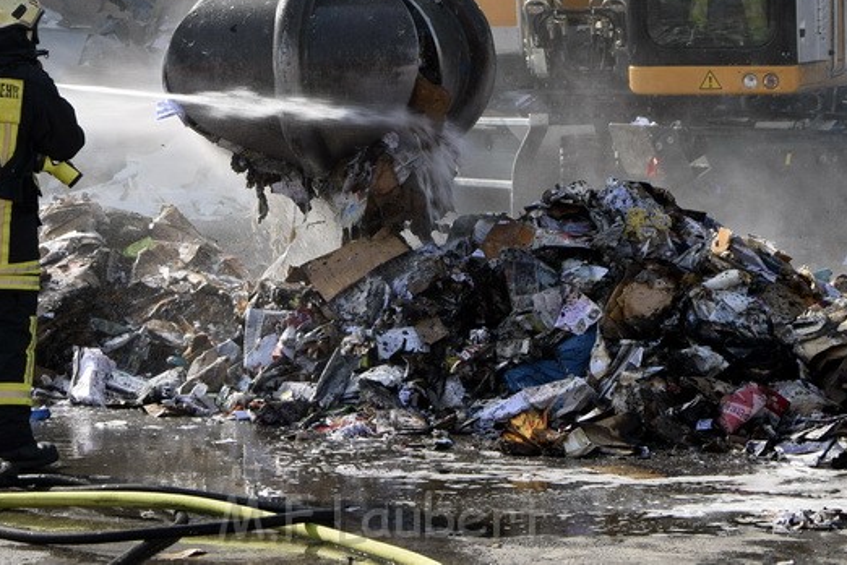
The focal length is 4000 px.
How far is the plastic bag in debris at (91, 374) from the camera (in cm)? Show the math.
Opposite edges: (97, 348), (86, 406)
Physical size ≈ 23.7 cm
Size in pixels = √((97 − 86)² + (406 − 348)²) = 59 px
Depth = focal length × physical size / size in pixels = 4000 × 23.7 / 59 = 1606.8 cm
